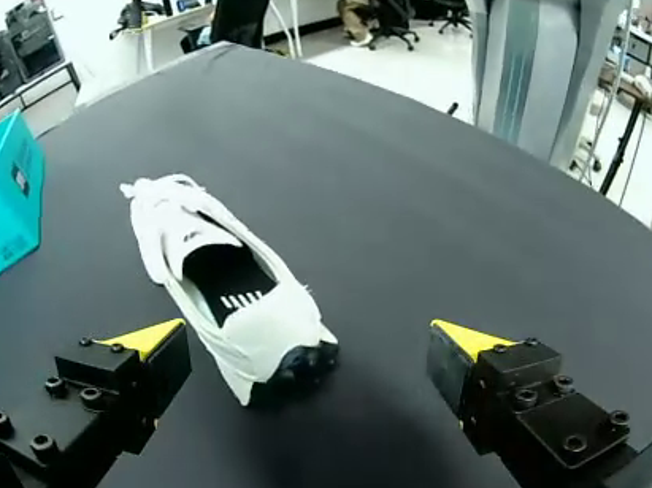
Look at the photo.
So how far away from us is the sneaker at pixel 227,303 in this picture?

10.4 in

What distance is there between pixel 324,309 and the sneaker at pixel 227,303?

3.4 in

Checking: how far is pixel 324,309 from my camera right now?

11.8 in

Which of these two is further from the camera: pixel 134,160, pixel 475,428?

Pixel 134,160

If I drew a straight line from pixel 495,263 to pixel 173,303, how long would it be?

12.9 in

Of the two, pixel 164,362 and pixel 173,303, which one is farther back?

Pixel 173,303

